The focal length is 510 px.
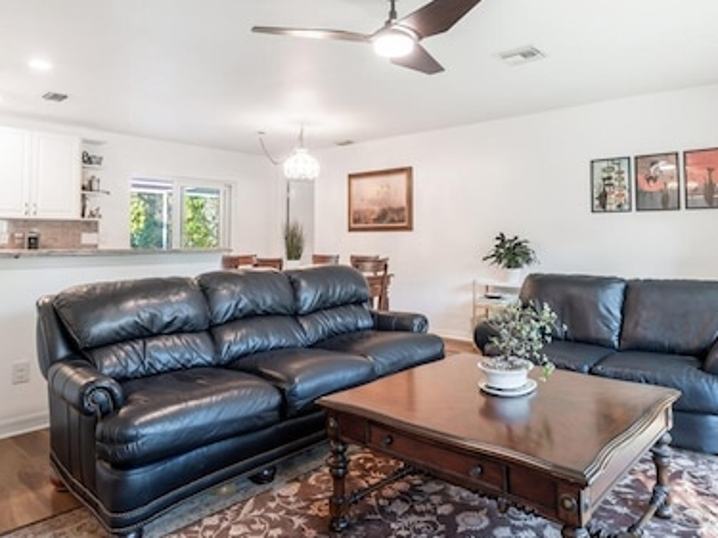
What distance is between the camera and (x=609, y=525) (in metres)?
1.99

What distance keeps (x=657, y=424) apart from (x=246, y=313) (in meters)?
2.34

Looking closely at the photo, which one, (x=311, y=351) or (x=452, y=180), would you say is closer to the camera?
(x=311, y=351)

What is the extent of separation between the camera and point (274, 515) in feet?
7.00

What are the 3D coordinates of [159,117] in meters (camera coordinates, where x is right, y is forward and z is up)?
(-2.12, 5.65, 1.60)

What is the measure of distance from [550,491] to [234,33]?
10.7 feet

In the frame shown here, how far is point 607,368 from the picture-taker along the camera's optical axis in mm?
2917

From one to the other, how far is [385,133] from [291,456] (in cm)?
464

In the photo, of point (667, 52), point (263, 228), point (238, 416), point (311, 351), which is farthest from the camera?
point (263, 228)

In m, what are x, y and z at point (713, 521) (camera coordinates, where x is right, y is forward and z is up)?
(1.49, 2.00, -1.07)

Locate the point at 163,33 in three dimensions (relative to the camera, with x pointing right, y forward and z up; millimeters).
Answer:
(-1258, 3450, 1514)

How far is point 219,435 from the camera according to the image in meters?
2.20

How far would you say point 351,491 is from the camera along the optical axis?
233cm

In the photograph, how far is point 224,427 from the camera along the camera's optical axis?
221 cm

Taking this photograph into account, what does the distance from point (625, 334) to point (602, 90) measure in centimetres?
235

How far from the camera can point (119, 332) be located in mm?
2643

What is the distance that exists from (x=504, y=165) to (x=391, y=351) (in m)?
3.24

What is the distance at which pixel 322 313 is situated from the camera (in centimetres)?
364

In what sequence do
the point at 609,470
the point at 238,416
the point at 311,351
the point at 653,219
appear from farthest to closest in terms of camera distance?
the point at 653,219
the point at 311,351
the point at 238,416
the point at 609,470

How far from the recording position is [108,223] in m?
6.36

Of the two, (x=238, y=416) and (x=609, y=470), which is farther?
(x=238, y=416)

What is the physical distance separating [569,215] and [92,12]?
4263mm

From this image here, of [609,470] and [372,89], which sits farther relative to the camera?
[372,89]
